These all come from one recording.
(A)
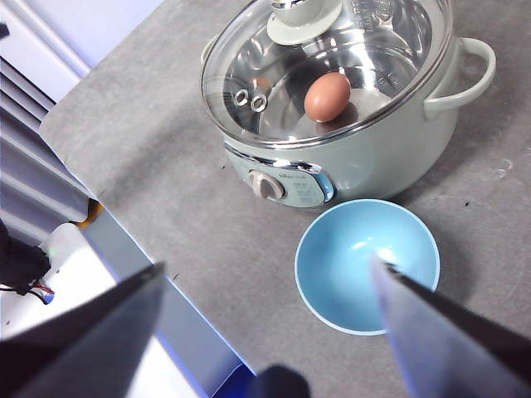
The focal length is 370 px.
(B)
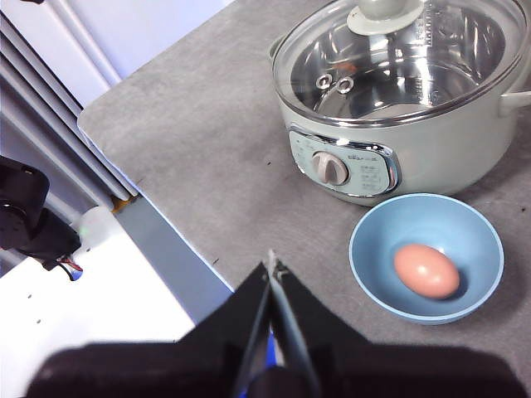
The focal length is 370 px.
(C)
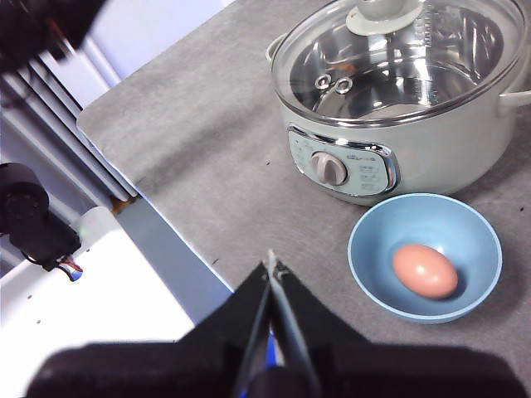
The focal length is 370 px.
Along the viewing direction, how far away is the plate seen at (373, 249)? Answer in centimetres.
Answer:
36.8
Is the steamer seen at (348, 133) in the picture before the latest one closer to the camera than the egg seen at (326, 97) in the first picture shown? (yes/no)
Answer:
yes
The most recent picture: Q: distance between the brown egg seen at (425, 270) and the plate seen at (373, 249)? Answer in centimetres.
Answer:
5.3
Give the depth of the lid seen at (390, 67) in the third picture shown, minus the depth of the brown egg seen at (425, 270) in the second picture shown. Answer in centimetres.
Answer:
12.7
